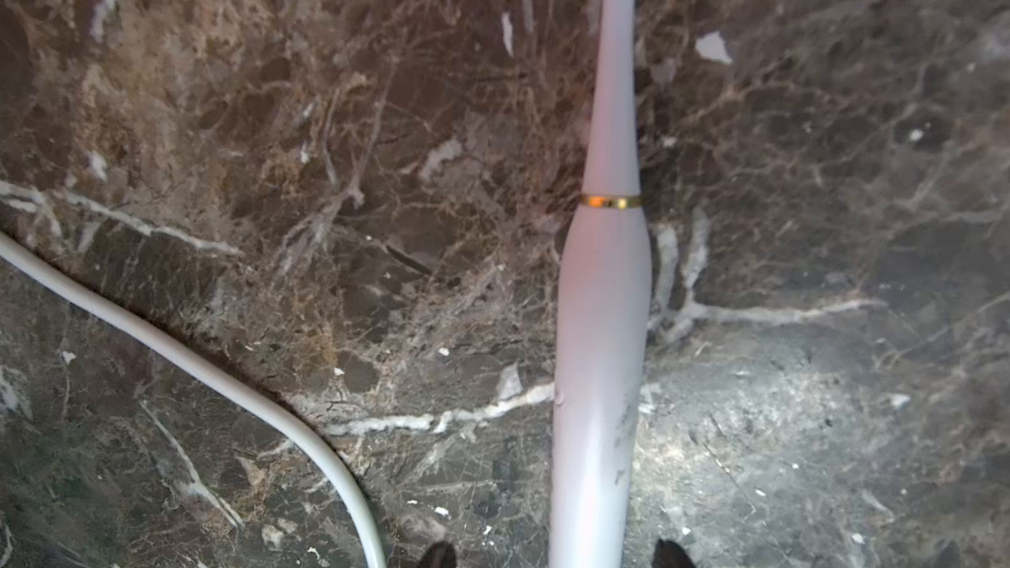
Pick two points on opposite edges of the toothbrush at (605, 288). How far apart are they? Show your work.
True size ≈ 2.3 cm
Endpoints: (559, 285), (650, 291)
Size in the image = √((650 − 559)² + (291 − 285)²) = 91 px
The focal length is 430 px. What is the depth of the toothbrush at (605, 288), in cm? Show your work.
Distance from the camera = focal length × true size ÷ size in the image = 430 × 2.3 ÷ 91 = 10.9 cm
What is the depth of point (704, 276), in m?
0.115
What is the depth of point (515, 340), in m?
0.136
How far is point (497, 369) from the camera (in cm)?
14.1
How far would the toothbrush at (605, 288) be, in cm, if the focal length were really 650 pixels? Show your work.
Distance from the camera = focal length × true size ÷ size in the image = 650 × 2.3 ÷ 91 = 16.4 cm
